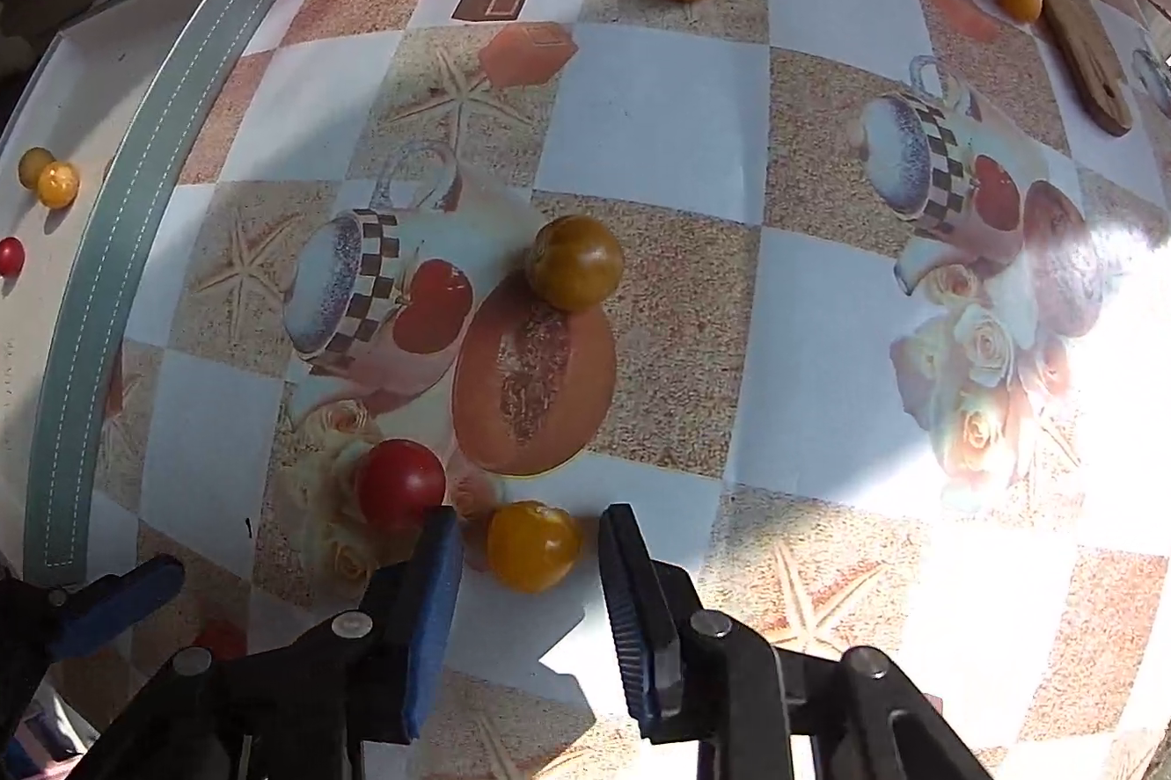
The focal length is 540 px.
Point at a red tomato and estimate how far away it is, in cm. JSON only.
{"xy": [401, 483], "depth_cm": 12.2}
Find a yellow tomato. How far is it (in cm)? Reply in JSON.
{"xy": [533, 542], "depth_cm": 11.6}
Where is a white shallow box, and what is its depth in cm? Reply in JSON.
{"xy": [118, 98], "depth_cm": 20.3}
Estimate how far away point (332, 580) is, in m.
0.142
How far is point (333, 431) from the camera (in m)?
0.147
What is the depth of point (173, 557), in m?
0.156
